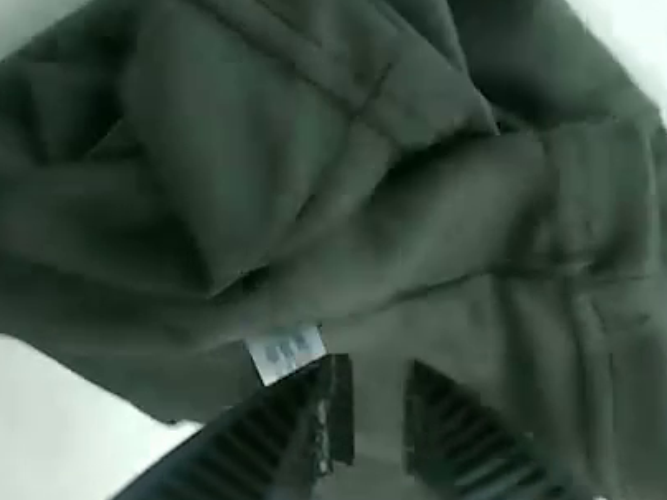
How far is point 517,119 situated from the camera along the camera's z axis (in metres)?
0.172

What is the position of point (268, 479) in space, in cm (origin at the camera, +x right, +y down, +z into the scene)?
(-0.9, 3.1, 10.0)

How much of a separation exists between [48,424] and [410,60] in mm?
148

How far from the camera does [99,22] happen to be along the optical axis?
0.162 metres

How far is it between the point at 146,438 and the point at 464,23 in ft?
0.471

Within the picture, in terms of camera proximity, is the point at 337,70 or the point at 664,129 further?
the point at 664,129

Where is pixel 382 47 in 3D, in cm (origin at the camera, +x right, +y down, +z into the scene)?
(0.9, -3.9, 14.4)

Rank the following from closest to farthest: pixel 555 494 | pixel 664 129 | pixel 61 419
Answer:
pixel 555 494, pixel 664 129, pixel 61 419

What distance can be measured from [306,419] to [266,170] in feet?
0.169

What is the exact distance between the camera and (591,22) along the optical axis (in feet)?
0.579

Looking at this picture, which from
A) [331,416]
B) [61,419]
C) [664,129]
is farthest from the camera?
[61,419]

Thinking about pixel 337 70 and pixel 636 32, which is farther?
pixel 636 32

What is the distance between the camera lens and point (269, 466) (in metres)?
0.103

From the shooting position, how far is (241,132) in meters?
0.144

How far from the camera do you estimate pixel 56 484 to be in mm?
224

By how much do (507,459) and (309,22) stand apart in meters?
0.088

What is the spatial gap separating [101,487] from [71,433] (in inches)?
0.76

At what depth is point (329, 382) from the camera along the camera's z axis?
0.127m

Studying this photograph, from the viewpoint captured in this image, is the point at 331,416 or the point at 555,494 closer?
the point at 555,494

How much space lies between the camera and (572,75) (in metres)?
0.167

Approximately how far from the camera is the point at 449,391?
4.82 inches

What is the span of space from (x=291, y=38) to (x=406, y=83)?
0.077ft

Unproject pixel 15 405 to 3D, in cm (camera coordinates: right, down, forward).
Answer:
(-8.9, 4.4, 21.7)
